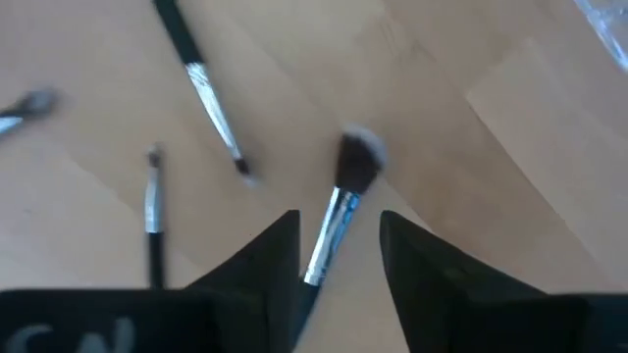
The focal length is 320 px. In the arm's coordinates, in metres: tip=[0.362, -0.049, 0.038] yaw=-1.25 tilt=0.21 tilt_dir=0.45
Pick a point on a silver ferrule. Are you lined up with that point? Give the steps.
Silver ferrule: pixel (345, 200)
Going straight down, the gripper lands at: (338, 207)
Error right in the picture ≈ 0.003 m
Error up in the picture ≈ 0.003 m
Picture right, in the arm's axes = (cos(yaw), sin(yaw)) = (cos(-1.25), sin(-1.25)) = (0.315, -0.949)
Picture up, in the arm's axes = (-sin(yaw), cos(yaw)) = (0.949, 0.315)
Move = error right × picture right + error up × picture up = 0.003 × (0.315, -0.949) + 0.003 × (0.949, 0.315) = (0.004, -0.002) m
Goal = tip + move = (0.362, -0.049) + (0.004, -0.002) = (0.366, -0.051) m
Length of the move = √(0.004² + (-0.002)²) = 0.004 m
Lined up (within 0.02 m)? 0.004 < 0.02, so yes
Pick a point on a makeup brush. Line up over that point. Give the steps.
Makeup brush: pixel (33, 107)
Going straight down, the gripper lands at: (338, 207)
Error right in the picture ≈ -0.126 m
Error up in the picture ≈ 0.043 m
Picture right, in the arm's axes = (cos(yaw), sin(yaw)) = (cos(-1.25), sin(-1.25)) = (0.315, -0.949)
Picture up, in the arm's axes = (-sin(yaw), cos(yaw)) = (0.949, 0.315)
Move = error right × picture right + error up × picture up = -0.126 × (0.315, -0.949) + 0.043 × (0.949, 0.315) = (0.001, 0.133) m
Goal = tip + move = (0.362, -0.049) + (0.001, 0.133) = (0.363, 0.084) m
Length of the move = √(0.001² + 0.133²) = 0.133 m
Lined up already (within 0.02 m)? 0.133 ≥ 0.02, so no
